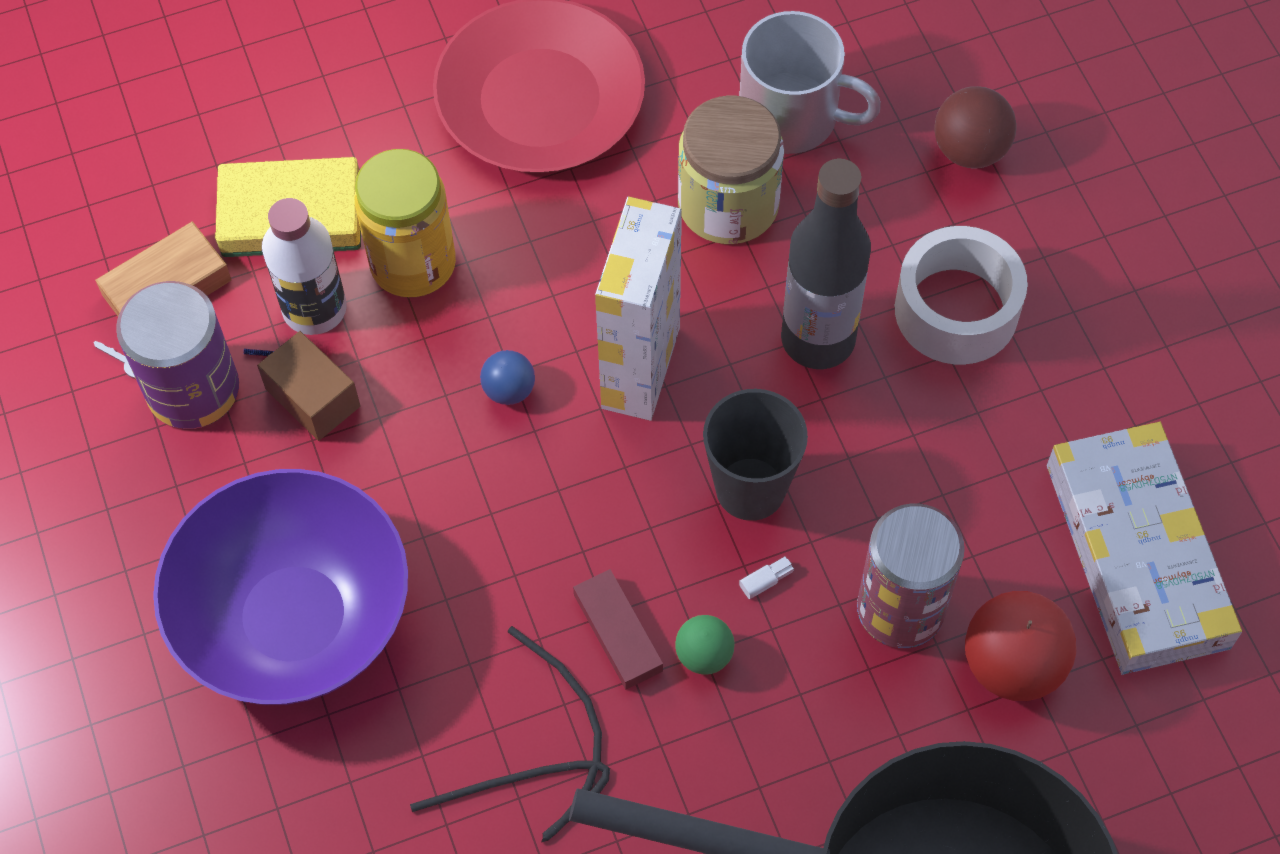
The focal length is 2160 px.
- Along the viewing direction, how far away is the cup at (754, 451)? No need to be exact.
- 1.7 metres
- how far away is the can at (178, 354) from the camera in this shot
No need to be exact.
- 1.6 metres
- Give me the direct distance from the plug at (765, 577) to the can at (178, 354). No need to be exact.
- 0.5 metres
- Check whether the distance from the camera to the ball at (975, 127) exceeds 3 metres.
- No
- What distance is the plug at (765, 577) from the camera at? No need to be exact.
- 1.6 metres
